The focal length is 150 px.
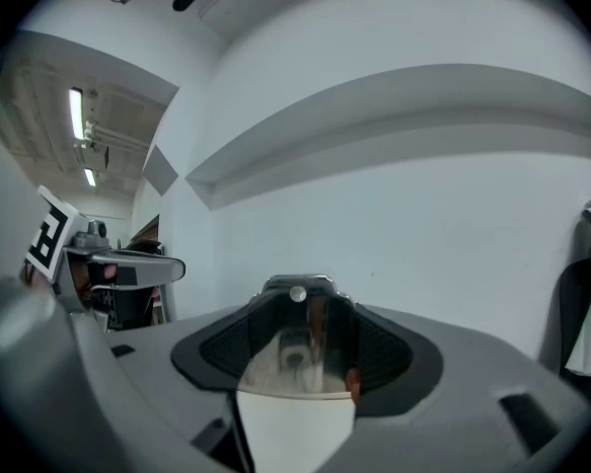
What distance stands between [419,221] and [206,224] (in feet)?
2.904

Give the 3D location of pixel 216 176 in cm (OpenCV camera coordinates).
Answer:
(-39.9, -29.8, 69.4)

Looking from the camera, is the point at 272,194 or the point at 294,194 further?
the point at 272,194

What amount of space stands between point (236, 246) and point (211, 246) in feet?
0.720

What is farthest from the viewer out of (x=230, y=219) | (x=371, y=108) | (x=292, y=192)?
(x=230, y=219)

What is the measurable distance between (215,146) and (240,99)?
0.664 feet

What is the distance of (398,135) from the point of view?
326 mm

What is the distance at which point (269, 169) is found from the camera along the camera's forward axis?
0.560 m

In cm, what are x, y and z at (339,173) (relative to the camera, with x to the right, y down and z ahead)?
(12.7, -18.4, 41.7)

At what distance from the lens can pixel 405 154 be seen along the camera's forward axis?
320 millimetres

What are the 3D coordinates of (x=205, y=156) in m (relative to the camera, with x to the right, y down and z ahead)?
(-0.373, -0.325, 0.534)

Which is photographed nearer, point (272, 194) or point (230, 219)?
point (272, 194)

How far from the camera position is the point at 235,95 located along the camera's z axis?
0.462 metres

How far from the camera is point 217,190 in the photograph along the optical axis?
0.747m

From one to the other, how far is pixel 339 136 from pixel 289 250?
0.402 m

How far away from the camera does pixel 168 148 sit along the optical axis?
1.883ft

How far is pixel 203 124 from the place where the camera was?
592 millimetres

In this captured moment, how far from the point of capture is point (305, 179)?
474mm

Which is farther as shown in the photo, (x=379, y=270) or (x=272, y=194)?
(x=272, y=194)

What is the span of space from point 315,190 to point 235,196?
393 millimetres

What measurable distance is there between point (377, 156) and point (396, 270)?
1.015 ft

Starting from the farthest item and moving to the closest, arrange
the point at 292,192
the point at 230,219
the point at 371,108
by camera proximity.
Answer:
1. the point at 230,219
2. the point at 292,192
3. the point at 371,108

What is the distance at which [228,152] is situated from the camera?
509 millimetres
